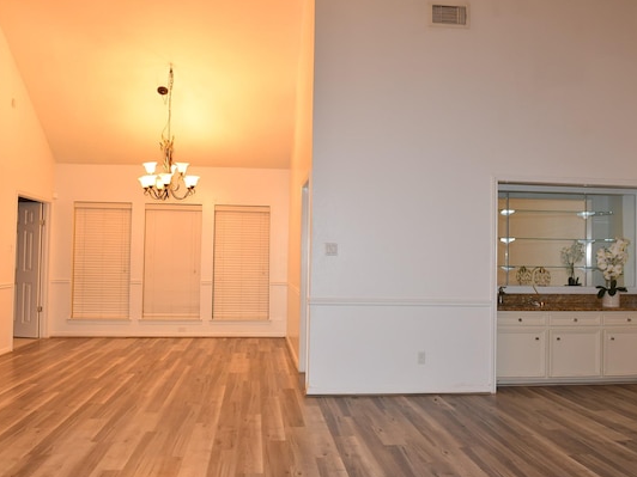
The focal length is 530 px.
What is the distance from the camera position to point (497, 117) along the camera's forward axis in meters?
5.14

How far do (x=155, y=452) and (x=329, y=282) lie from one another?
215cm

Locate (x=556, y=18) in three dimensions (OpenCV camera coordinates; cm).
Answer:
(234, -217, 522)

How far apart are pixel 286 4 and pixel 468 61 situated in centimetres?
222

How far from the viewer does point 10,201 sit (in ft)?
21.8

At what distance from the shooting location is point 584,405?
463 cm

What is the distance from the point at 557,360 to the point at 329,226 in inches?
106

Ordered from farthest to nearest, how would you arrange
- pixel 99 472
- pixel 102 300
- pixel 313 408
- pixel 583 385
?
pixel 102 300, pixel 583 385, pixel 313 408, pixel 99 472

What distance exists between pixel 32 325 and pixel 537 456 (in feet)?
23.9

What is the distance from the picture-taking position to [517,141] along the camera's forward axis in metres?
5.17

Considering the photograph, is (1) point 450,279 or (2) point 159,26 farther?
(2) point 159,26

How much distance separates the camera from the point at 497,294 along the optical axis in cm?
529

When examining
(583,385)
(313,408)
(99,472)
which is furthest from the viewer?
(583,385)

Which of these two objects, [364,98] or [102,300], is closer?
[364,98]

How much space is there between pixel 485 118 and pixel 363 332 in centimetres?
237

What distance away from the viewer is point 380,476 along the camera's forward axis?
120 inches

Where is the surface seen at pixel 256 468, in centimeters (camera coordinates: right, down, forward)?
(-37, 137, 314)

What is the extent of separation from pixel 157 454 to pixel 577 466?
2.59m

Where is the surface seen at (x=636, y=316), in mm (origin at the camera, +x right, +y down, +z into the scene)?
(3290, 806, 5481)

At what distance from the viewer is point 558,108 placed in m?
5.22

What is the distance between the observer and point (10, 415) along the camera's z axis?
4098mm

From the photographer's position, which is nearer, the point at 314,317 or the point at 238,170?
the point at 314,317

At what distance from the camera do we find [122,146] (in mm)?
7882
